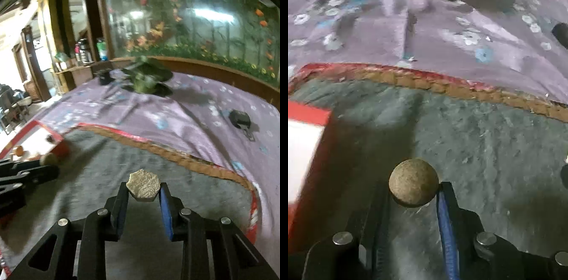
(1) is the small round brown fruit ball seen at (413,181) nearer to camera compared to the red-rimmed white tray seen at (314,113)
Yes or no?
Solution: Yes.
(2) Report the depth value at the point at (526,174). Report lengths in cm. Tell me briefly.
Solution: Roughly 21.0 cm.
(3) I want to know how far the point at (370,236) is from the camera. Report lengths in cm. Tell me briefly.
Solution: 8.1 cm.
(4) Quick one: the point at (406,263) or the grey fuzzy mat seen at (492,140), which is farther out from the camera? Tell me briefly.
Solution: Probably the grey fuzzy mat seen at (492,140).
